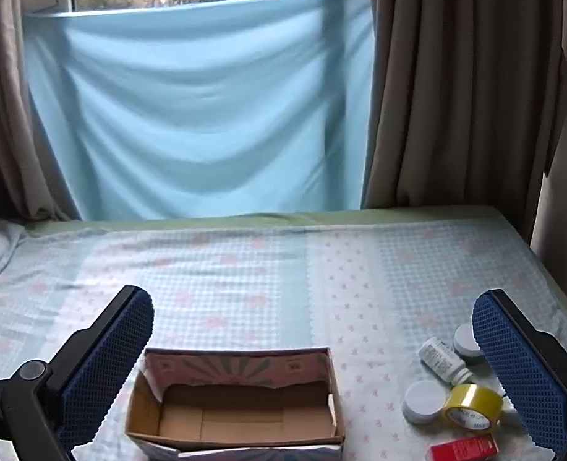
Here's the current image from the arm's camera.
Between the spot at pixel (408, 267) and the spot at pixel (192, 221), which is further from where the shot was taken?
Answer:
spot at pixel (192, 221)
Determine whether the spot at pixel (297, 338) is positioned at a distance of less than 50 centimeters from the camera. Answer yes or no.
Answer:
no
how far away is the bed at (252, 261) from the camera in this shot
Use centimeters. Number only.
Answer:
95.4
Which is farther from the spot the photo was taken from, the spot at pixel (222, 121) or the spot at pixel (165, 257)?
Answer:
spot at pixel (222, 121)
